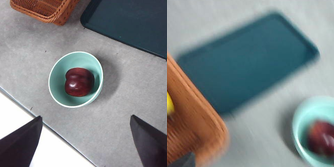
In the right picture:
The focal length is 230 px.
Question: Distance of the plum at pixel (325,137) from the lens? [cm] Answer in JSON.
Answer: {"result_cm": 36.0}

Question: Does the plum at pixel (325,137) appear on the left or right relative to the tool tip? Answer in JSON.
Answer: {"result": "right"}

